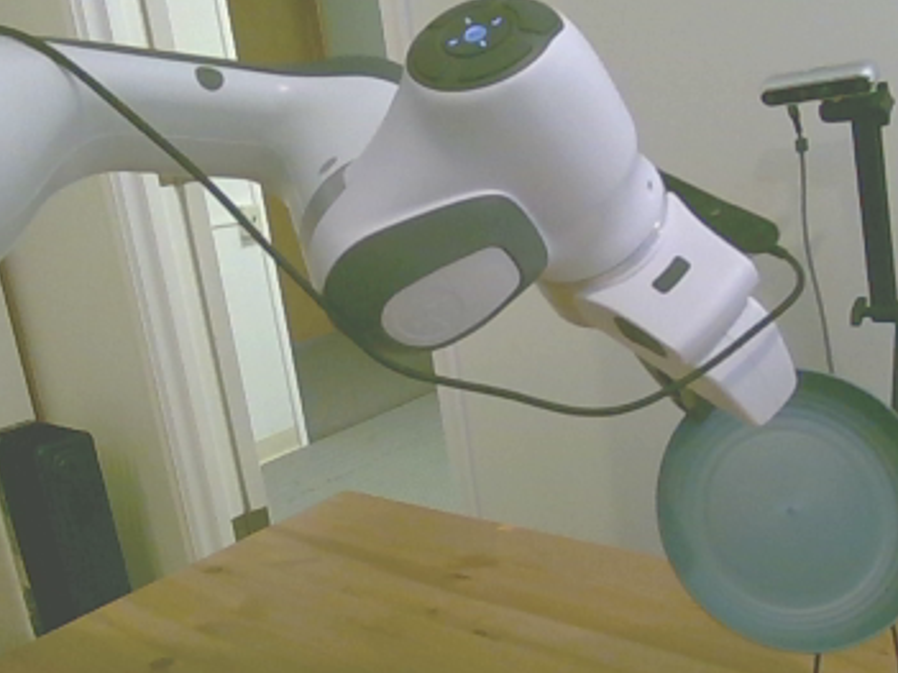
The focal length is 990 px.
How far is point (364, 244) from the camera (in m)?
0.45
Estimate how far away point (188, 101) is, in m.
0.49
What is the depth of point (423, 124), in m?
0.43
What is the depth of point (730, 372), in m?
0.51
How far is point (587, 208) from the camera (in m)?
0.47
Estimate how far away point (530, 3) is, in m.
0.43
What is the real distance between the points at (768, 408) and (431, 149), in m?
0.24
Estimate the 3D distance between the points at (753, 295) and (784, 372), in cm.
4.9
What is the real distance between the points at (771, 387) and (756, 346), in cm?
3.1
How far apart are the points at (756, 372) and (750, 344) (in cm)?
1.7
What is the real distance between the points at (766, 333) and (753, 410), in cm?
4.4
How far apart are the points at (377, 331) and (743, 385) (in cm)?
19.3
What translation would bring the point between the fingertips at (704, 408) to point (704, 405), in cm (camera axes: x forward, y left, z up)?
-2.3, 0.5, 0.2
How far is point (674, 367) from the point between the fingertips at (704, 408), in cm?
12.4
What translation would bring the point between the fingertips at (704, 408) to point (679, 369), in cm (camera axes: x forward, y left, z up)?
-11.8, 3.9, 2.6
